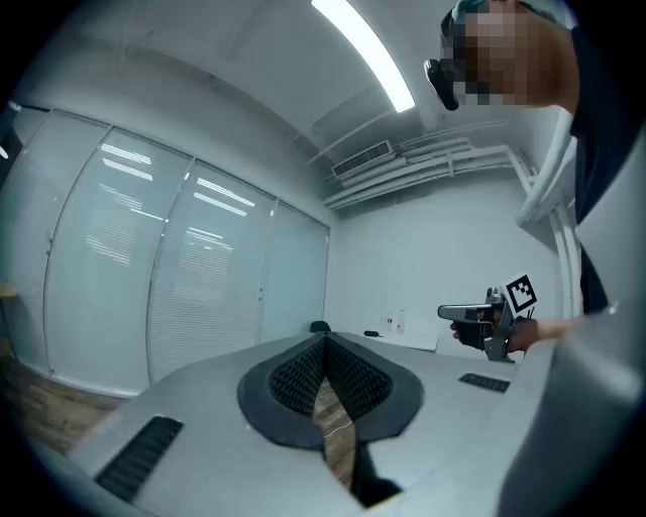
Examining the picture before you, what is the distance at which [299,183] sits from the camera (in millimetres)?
2238

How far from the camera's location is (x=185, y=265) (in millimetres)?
1103

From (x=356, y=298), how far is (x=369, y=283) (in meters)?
0.318

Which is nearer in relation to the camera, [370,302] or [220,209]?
[220,209]

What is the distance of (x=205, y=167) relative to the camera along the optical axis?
1237 mm

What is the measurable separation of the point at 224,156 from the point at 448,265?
303.0cm

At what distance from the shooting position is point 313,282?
7.579 ft

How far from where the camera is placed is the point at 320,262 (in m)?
2.461

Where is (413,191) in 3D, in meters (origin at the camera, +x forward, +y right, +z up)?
(2.116, 1.407, 1.067)

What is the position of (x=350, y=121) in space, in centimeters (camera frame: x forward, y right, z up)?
(174.7, 37.1, 197.5)

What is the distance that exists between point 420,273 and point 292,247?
1.774 m

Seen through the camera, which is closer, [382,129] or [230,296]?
[230,296]

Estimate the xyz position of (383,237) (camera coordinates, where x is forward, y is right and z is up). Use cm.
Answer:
(228.1, 90.7, 31.8)

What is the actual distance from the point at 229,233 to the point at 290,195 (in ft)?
3.432

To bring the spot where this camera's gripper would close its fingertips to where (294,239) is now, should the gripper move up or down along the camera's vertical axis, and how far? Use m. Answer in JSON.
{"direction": "up", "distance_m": 0.312}

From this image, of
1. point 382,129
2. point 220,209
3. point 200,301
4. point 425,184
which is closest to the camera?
point 200,301

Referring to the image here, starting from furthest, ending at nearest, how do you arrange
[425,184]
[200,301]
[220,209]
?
[425,184], [220,209], [200,301]

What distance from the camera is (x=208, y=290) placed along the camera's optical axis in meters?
1.245

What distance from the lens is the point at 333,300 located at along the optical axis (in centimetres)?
253.4

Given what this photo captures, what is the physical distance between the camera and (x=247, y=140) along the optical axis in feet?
5.218

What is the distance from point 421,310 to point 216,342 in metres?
2.380

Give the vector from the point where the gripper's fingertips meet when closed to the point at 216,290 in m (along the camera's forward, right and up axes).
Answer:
(1.194, -1.082, -0.266)

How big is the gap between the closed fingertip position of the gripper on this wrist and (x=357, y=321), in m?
2.336

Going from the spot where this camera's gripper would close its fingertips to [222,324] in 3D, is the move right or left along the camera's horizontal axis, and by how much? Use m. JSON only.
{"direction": "left", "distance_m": 1.045}

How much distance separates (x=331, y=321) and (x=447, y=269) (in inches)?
75.13

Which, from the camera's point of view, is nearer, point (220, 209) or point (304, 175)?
point (220, 209)

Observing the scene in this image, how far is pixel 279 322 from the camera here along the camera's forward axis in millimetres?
1799
